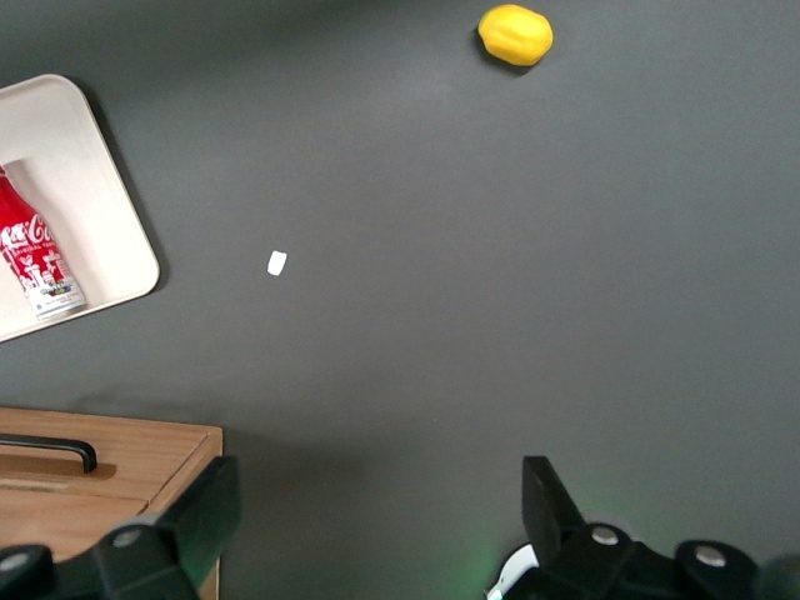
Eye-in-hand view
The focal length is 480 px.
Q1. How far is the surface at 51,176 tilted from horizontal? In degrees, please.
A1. 1

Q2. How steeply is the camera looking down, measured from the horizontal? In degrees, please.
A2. 79

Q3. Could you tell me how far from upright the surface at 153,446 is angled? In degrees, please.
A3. 1

